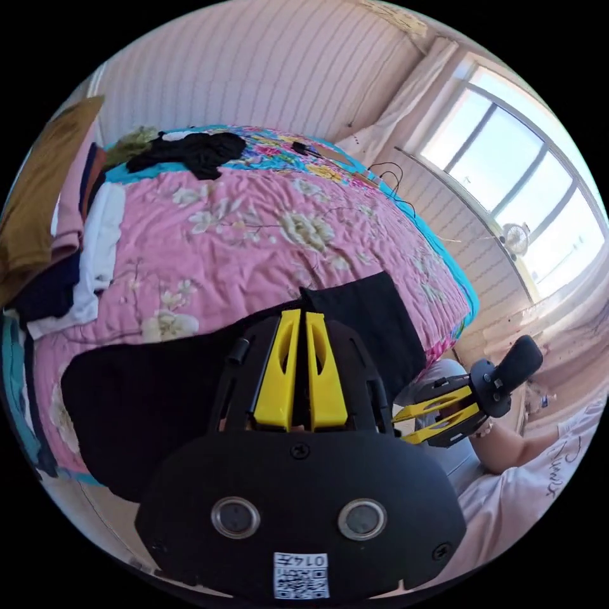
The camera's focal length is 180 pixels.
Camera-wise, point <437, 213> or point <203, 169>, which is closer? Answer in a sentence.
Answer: Point <203, 169> is closer to the camera.
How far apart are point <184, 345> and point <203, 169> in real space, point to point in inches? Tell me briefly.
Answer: Approximately 25.0 inches.
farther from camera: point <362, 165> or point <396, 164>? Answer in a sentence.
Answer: My answer is point <396, 164>.
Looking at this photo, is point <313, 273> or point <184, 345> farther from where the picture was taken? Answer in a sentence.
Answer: The more distant is point <313, 273>.
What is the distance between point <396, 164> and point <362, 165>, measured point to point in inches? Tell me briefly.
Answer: Around 23.2 inches.
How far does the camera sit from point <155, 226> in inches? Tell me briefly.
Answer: Looks like 11.7 inches.
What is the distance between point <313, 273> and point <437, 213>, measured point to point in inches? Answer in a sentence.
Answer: The distance is about 65.0 inches.
